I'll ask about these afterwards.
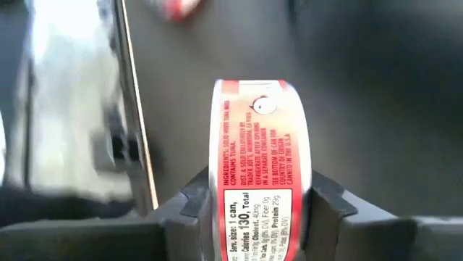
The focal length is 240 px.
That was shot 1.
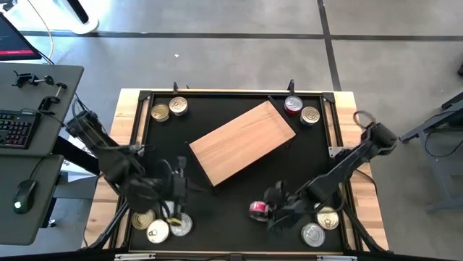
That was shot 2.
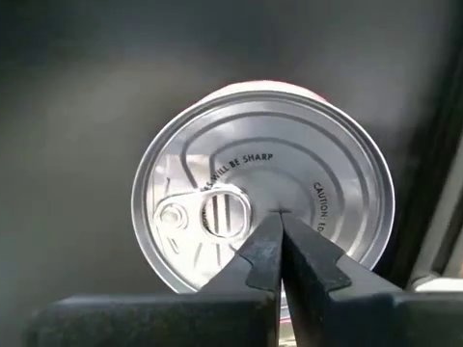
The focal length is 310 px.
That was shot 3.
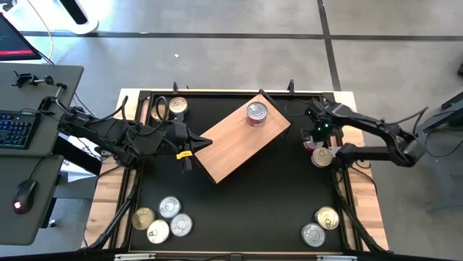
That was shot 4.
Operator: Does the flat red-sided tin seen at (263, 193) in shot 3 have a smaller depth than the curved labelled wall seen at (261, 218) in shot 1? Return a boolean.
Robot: False
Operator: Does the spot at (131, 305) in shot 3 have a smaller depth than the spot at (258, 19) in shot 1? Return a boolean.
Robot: True
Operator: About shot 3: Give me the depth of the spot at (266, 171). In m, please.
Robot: 0.110 m
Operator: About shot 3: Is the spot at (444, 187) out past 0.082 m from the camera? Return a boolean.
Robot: True
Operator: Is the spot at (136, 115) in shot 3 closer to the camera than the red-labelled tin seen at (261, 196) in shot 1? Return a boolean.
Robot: False
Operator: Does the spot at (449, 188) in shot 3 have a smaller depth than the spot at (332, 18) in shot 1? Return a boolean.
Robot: True
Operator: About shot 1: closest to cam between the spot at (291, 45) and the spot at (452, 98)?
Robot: The spot at (452, 98)
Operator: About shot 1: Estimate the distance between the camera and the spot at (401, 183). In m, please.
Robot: 0.197 m
